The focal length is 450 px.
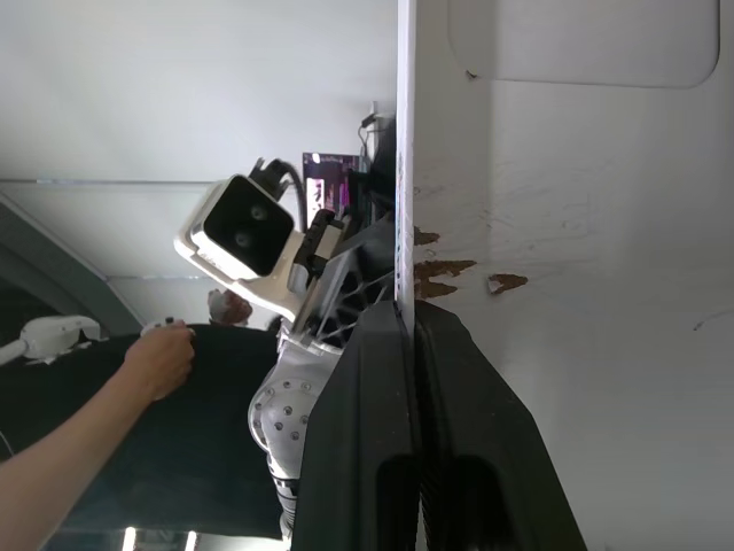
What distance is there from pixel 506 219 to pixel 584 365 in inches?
1.69

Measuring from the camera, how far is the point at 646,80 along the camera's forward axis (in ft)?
0.40

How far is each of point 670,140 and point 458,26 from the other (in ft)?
0.21

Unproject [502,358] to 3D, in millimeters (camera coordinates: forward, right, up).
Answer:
(114, 36, -21)

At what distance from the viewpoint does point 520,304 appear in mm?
115

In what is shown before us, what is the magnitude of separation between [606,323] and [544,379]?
22 mm

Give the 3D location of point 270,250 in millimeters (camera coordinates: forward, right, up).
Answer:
(226, -45, 12)

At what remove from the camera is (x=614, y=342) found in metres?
0.12

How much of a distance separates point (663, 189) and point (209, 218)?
0.586 feet

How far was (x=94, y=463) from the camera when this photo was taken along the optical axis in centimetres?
55.3

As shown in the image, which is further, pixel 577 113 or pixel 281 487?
pixel 281 487

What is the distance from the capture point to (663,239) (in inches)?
4.68

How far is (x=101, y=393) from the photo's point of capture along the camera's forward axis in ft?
2.02

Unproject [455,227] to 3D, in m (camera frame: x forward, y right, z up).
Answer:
(0.114, 0.024, 0.012)

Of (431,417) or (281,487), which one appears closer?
(431,417)

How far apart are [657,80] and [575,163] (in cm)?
3.4

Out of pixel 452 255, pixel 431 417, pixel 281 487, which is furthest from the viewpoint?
pixel 281 487

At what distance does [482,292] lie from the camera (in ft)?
0.38

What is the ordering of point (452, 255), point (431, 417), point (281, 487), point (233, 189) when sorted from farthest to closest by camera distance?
1. point (281, 487)
2. point (233, 189)
3. point (452, 255)
4. point (431, 417)

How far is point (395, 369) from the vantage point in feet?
0.24

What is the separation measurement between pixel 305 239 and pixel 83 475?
499mm

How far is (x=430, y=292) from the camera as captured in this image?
0.376 feet
